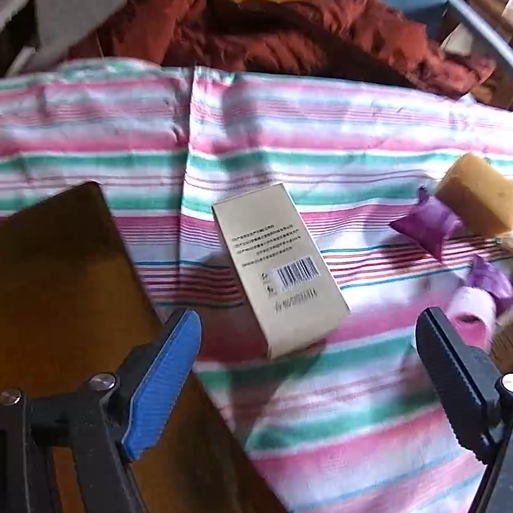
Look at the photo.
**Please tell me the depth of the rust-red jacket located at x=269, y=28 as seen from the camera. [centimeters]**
45.4 centimeters

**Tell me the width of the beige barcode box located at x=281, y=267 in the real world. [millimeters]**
50 millimeters

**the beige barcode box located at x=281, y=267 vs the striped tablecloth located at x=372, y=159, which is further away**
The striped tablecloth

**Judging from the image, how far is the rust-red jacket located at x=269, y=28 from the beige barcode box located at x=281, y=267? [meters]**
0.394 meters

